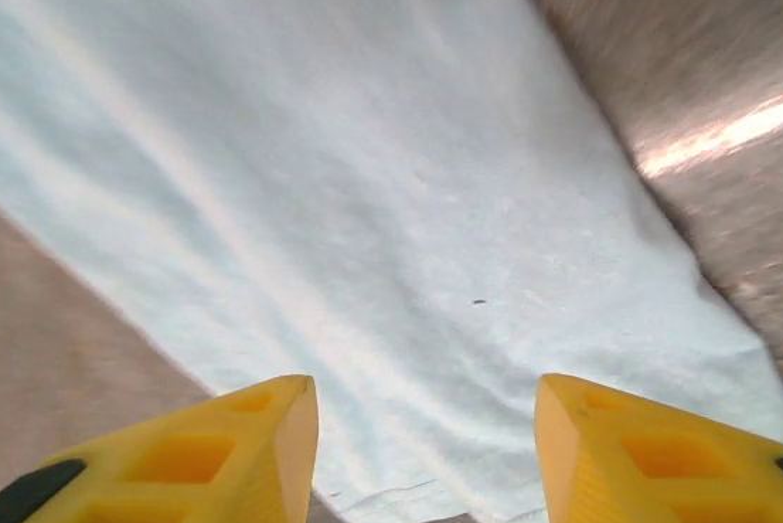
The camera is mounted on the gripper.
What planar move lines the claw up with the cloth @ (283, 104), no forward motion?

1.5 inches left, 1.1 inches up.

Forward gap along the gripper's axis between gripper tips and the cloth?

3.1 inches.

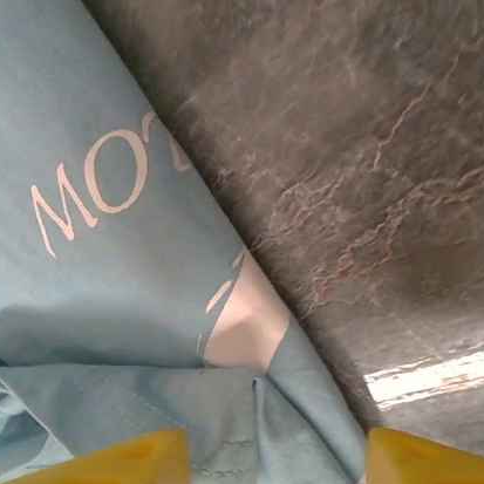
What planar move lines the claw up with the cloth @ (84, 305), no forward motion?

2.0 inches left, 0.5 inches up.

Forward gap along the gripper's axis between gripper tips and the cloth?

1.4 inches.

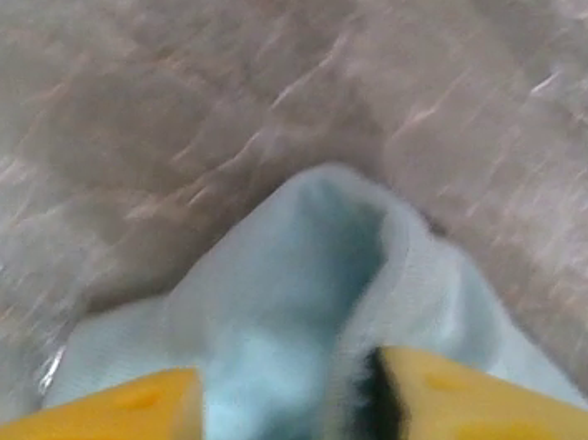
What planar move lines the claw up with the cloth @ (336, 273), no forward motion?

0.3 inches right, 0.3 inches up.

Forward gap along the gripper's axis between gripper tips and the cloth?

0.6 inches.

